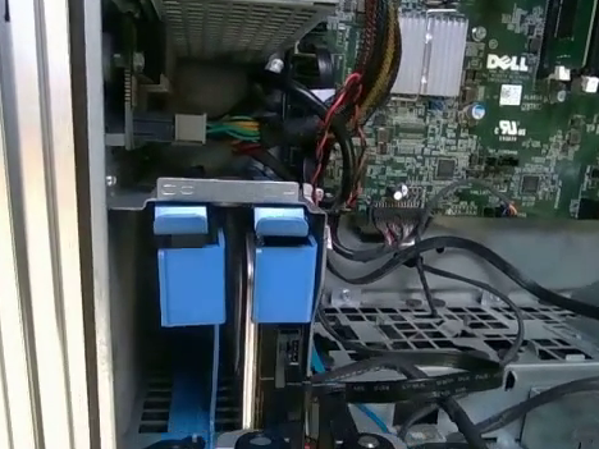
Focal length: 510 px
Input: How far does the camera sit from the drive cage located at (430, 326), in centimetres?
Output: 30.1 centimetres.
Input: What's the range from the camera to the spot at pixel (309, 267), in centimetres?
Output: Looks like 16.6 centimetres.
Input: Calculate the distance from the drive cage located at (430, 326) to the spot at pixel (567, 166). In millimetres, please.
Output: That's roughly 138 millimetres.
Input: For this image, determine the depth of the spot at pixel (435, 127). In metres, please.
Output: It's 0.310 metres away.
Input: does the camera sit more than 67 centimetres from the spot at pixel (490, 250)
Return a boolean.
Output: False
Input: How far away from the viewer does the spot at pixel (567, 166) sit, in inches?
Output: Looks like 13.2 inches.
